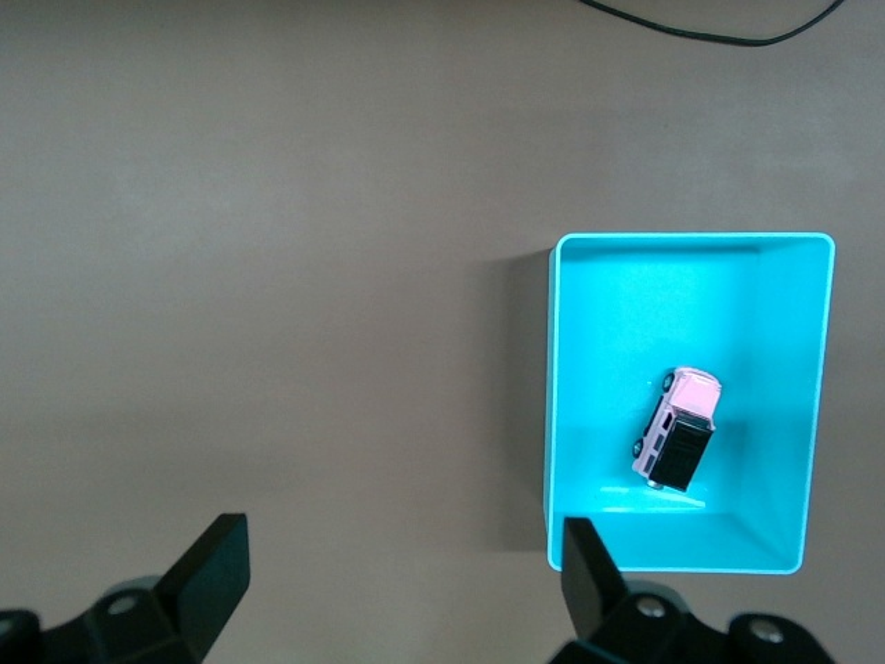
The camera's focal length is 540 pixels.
(1) Need to know how long the pink jeep toy is before moving on. In inches, please. Return JSON.
Solution: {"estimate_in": 5.1}
(2) depth of the turquoise bin
In inches, please. Return JSON.
Solution: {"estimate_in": 21.9}
